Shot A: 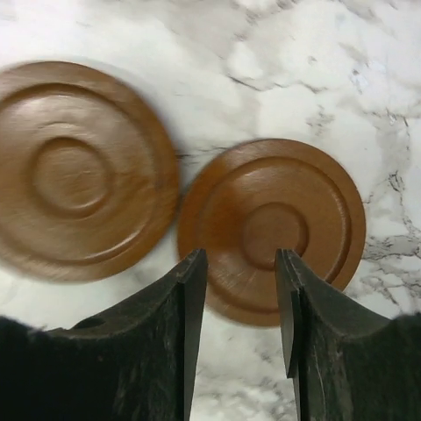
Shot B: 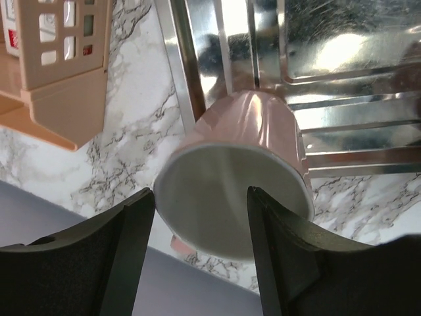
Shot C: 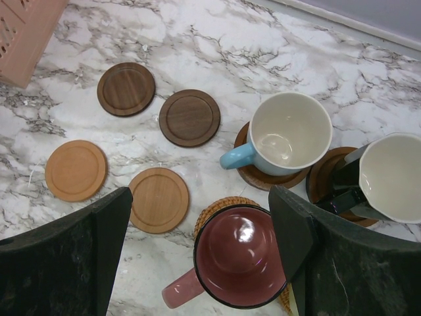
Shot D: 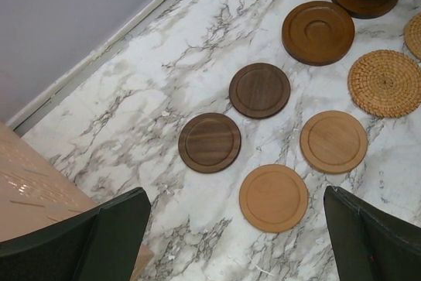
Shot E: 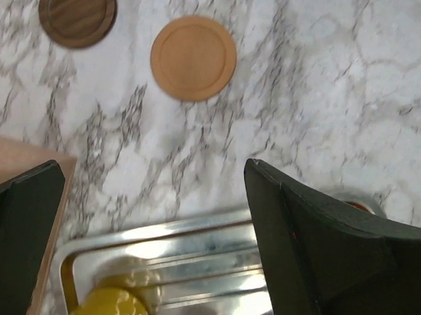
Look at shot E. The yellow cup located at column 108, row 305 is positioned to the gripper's left.
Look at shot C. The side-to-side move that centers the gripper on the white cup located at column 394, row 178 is 19.5 centimetres right.
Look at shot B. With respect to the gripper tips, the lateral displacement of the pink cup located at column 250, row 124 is 2.7 centimetres right.
